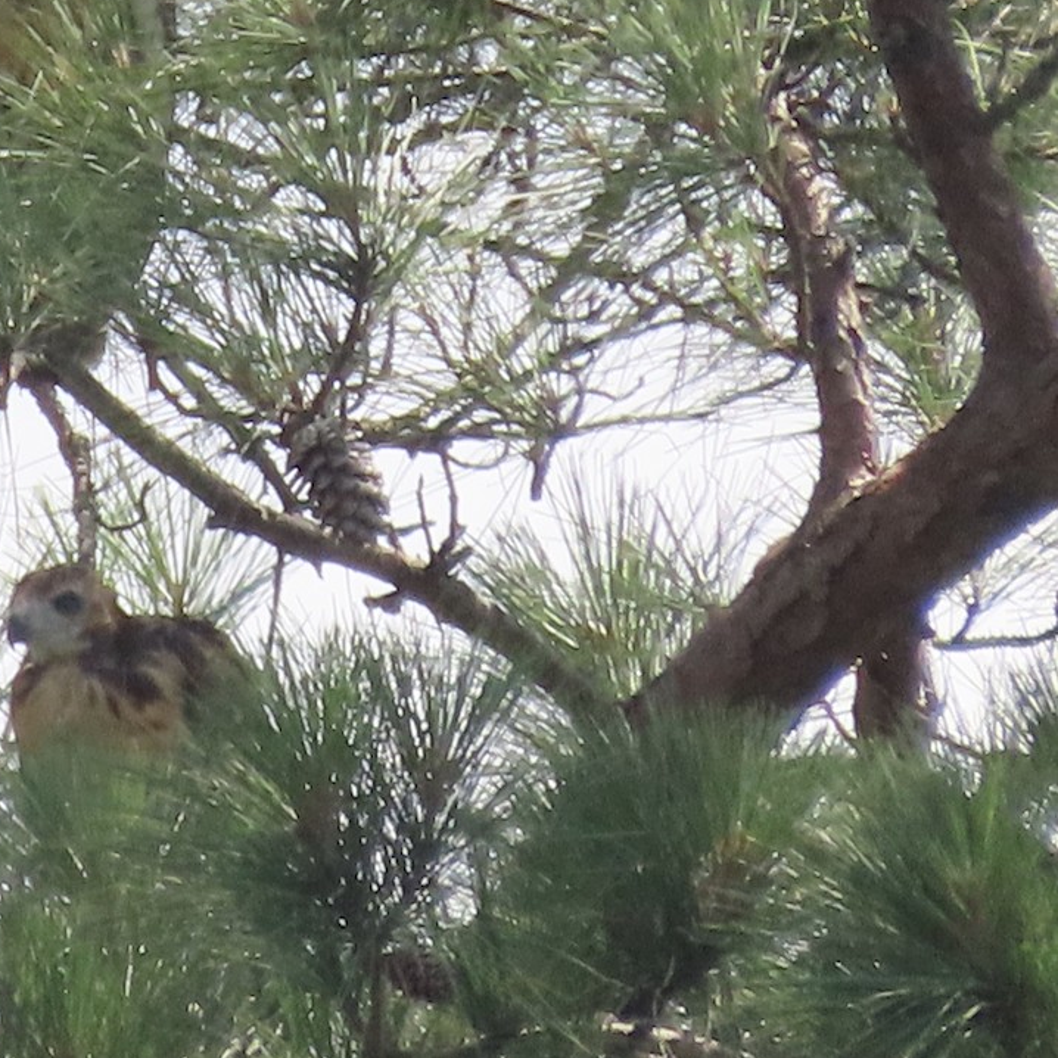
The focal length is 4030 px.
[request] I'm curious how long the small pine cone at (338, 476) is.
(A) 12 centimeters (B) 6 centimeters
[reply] A
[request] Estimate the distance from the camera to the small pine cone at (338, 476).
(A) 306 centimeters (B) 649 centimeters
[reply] A
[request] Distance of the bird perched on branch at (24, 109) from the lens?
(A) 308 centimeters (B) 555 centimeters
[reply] A
